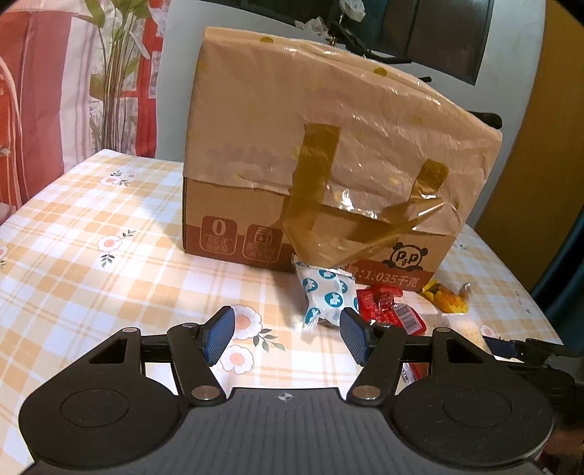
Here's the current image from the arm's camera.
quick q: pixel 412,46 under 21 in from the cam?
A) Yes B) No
B)

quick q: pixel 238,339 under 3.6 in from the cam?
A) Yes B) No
B)

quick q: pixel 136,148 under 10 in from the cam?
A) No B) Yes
A)

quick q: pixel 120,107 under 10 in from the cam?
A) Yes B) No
B)

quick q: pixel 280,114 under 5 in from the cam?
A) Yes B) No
B)

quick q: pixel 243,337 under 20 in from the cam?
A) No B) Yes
B)

